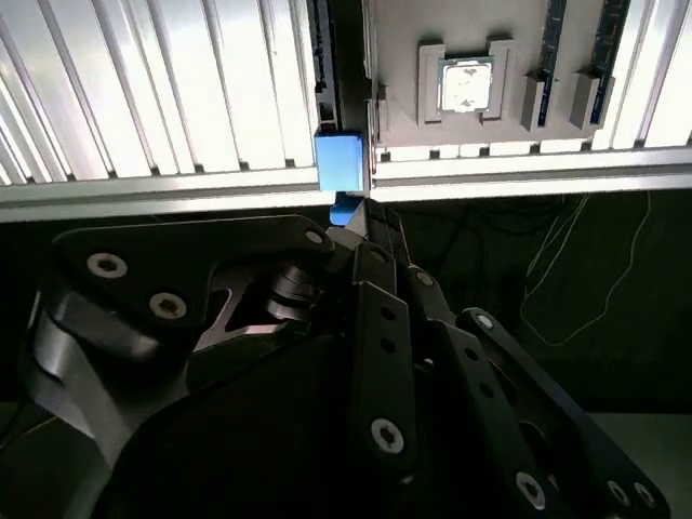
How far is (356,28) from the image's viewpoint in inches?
6.46

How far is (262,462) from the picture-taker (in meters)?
0.061

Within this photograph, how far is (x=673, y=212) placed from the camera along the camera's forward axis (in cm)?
127.9

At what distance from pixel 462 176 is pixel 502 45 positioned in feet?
0.347

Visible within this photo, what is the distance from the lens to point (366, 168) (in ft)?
0.633

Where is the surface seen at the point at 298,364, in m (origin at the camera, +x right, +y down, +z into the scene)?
(-0.009, 0.020, 0.081)

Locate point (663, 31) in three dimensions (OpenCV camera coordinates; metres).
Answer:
(0.221, -0.156, 0.293)

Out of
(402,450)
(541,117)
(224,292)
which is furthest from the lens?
(541,117)

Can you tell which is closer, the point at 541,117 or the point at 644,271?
the point at 541,117

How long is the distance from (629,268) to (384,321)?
1602 millimetres

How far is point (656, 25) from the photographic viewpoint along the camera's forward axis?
0.291 m

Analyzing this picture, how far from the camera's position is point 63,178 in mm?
379

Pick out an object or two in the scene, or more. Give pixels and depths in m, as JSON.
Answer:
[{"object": "disk", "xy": [337, 162], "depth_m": 0.191}]

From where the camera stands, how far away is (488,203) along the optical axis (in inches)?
50.23

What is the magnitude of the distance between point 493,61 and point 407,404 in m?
0.287

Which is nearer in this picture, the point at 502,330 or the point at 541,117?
the point at 502,330

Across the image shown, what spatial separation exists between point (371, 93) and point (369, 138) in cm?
2.0

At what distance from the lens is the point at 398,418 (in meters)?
0.069
